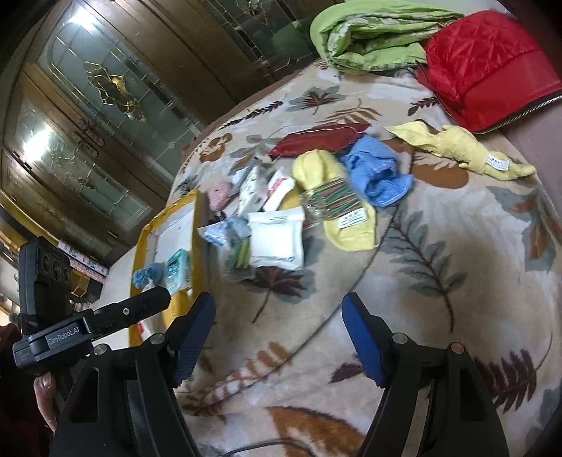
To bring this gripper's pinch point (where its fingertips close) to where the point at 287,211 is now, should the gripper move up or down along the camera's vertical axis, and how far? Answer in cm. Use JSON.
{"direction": "up", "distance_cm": 6.8}

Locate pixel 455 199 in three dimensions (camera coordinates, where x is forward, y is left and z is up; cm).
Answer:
(18.1, -19.9, 4.3)

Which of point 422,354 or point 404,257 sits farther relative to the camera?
point 404,257

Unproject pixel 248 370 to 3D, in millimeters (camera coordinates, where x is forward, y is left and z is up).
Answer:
(185, 30, -131)

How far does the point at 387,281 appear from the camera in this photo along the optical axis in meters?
0.187

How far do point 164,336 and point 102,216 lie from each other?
2094mm

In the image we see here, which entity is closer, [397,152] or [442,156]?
[442,156]

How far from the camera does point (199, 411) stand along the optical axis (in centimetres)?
17.9

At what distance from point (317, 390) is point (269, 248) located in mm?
169

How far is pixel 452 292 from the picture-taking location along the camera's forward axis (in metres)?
0.145

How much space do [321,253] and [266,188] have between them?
12.4cm

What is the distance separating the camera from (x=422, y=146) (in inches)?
8.39

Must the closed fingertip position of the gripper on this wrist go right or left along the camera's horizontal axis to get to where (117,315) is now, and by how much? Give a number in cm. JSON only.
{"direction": "left", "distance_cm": 11.5}

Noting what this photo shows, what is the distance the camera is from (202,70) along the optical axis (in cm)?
78.1

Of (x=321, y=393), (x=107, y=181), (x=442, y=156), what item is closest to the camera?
(x=321, y=393)

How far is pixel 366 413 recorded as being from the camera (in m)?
0.134

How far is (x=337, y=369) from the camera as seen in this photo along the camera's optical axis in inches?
6.52

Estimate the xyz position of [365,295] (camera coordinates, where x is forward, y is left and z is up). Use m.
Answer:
(0.193, -0.084, -0.055)

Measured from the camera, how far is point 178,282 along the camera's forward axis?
313 millimetres

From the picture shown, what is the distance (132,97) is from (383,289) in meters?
1.384

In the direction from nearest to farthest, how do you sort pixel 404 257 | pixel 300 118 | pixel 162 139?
pixel 404 257
pixel 300 118
pixel 162 139

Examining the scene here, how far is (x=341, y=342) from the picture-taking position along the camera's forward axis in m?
0.180

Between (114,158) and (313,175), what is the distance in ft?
4.911

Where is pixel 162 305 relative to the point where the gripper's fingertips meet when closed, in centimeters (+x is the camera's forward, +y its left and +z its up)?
(1.7, 9.1, -1.6)

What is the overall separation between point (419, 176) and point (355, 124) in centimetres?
11.4

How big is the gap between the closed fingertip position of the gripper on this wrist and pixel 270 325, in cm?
11.8
